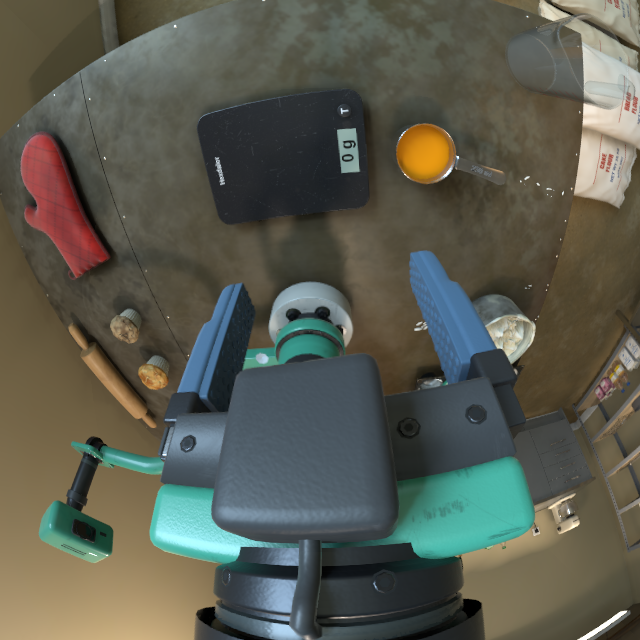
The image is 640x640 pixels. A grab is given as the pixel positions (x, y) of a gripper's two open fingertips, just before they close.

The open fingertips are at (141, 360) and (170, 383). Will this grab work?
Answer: Yes

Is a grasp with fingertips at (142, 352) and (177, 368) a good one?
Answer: No

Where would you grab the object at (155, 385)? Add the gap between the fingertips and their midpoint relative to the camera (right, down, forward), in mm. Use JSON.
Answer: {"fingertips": [[138, 363], [172, 379]], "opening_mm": 87, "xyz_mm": [-373, 117, 591]}

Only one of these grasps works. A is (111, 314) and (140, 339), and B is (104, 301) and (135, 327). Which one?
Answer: A

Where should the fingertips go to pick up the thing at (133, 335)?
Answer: [[112, 311], [144, 336]]

